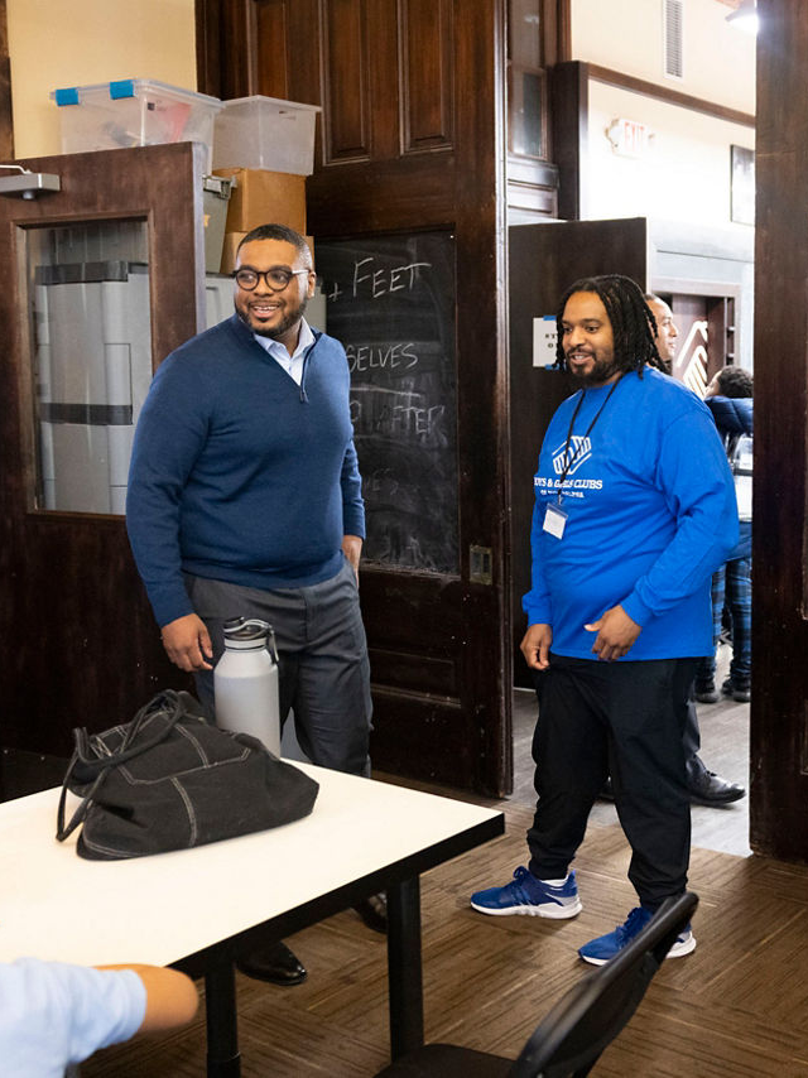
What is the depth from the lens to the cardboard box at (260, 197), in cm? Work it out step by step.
Edge pixels: (214, 170), (306, 233)
True size parallel to the image plane ≈ 33.8 cm
Size in pixels = √((306 − 214)² + (233 − 170)²) = 112 px
Focal length ≈ 1370 px
Distance = focal length × true size / size in pixels = 1370 × 33.8 / 112 = 413.4 cm
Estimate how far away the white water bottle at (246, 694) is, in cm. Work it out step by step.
Edge pixels: (263, 620), (269, 750)
True size parallel to the image plane ≈ 24.6 cm
Size in pixels = √((269 − 263)² + (750 − 620)²) = 130 px
Distance = focal length × true size / size in pixels = 1370 × 24.6 / 130 = 259.2 cm
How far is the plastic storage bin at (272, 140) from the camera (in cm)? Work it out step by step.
Edge pixels: (213, 136), (315, 136)
True size parallel to the image plane ≈ 31.6 cm
Size in pixels = 315 − 213 = 102 px
Distance = focal length × true size / size in pixels = 1370 × 31.6 / 102 = 424.4 cm
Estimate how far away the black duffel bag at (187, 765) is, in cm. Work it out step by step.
Edge pixels: (56, 837), (312, 778)
True size parallel to the image plane ≈ 36.4 cm
Size in pixels = √((312 − 56)² + (837 − 778)²) = 263 px
Distance = focal length × true size / size in pixels = 1370 × 36.4 / 263 = 189.6 cm
